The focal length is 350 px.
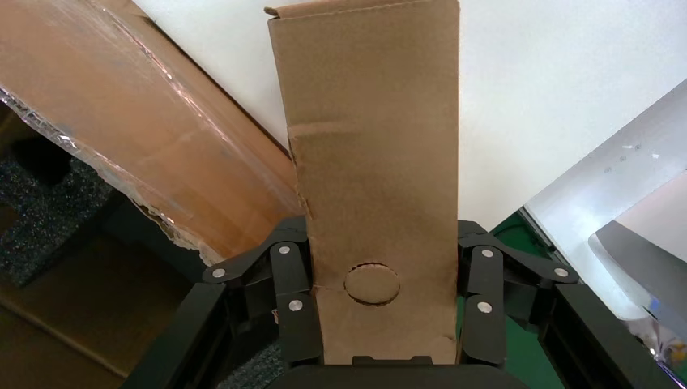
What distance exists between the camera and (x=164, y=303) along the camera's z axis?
0.454 meters

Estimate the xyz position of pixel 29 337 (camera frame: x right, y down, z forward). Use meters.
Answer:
(-0.315, 0.139, 0.350)

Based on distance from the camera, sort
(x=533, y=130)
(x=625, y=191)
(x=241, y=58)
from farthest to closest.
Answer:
(x=625, y=191)
(x=533, y=130)
(x=241, y=58)

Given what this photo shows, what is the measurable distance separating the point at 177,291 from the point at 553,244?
81.1 centimetres

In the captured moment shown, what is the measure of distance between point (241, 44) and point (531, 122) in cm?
30.9

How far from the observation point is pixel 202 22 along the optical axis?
307 mm

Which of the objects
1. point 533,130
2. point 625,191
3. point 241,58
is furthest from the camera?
point 625,191

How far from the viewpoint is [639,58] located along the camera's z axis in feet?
1.184

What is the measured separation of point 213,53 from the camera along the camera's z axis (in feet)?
1.035

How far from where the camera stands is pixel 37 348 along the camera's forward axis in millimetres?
351

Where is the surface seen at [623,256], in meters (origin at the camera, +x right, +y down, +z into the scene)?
(0.600, 0.124, 0.751)

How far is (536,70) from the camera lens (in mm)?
357

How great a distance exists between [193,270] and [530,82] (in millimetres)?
454

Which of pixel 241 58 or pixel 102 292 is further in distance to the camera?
pixel 102 292

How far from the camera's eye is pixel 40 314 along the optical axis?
363 millimetres

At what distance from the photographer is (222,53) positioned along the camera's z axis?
1.040 feet

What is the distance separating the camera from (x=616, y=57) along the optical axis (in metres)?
0.358

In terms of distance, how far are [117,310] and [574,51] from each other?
0.579 meters

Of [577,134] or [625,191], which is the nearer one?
[577,134]

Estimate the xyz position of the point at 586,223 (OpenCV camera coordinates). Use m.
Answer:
(0.563, 0.057, 0.812)

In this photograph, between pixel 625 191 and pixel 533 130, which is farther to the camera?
pixel 625 191

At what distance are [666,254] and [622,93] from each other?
0.486m

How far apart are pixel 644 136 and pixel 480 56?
2.155 feet
